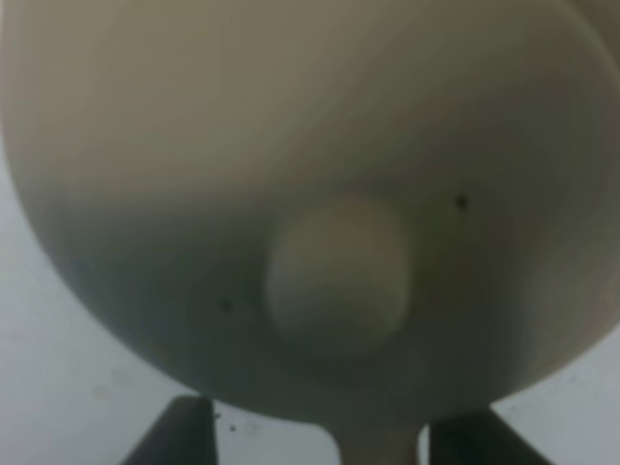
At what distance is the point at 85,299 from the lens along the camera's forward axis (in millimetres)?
169

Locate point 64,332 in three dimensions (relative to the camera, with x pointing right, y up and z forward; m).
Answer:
(-0.058, -0.024, 0.176)

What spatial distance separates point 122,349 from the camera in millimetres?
177

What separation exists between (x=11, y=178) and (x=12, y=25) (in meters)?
0.03

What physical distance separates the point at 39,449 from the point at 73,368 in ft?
0.10

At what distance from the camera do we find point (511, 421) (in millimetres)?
179

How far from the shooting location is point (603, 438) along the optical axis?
7.15 inches

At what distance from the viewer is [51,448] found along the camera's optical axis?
0.20 metres

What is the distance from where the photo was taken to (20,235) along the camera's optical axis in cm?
16.3

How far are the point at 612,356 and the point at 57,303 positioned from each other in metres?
0.13

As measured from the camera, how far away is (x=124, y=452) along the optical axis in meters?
0.20

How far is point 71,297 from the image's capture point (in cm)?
16.9

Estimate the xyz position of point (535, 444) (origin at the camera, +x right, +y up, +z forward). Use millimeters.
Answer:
(54, -51, 182)

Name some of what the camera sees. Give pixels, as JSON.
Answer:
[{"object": "brown teapot", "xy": [324, 123]}]

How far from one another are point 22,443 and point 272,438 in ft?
0.22
